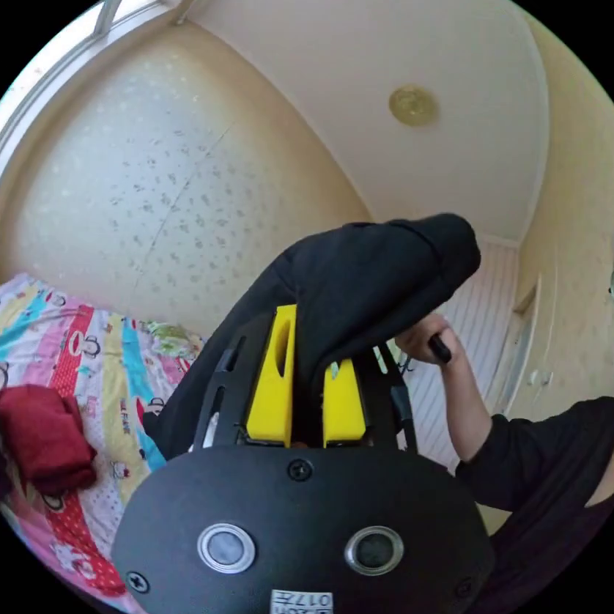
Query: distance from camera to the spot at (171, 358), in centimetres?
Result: 103.6 centimetres
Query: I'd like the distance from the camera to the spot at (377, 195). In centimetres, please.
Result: 234.8 centimetres
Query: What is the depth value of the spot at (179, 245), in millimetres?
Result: 1304 millimetres
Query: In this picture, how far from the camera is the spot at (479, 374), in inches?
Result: 67.4 inches
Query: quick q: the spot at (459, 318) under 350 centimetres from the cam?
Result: yes
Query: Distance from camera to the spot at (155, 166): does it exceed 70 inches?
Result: no
